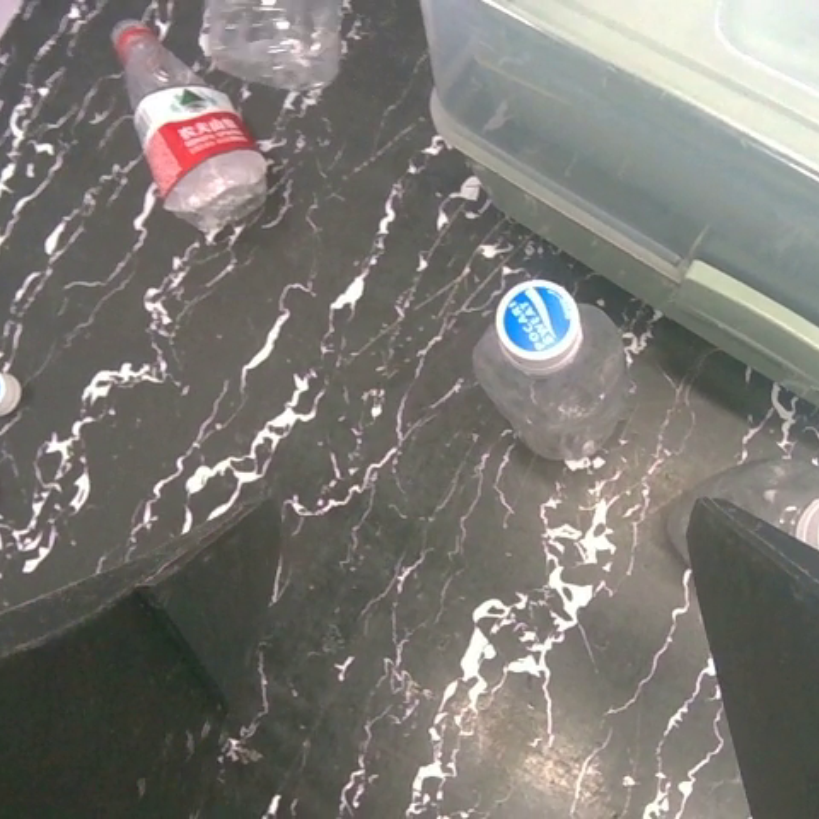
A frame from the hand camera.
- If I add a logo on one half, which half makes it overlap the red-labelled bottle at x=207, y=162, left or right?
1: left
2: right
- 1
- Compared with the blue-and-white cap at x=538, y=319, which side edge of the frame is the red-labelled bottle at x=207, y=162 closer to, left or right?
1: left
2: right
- 1
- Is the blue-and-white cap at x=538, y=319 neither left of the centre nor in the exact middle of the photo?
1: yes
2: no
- 1
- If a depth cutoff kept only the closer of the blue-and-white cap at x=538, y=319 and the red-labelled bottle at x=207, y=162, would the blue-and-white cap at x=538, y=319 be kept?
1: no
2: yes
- 2
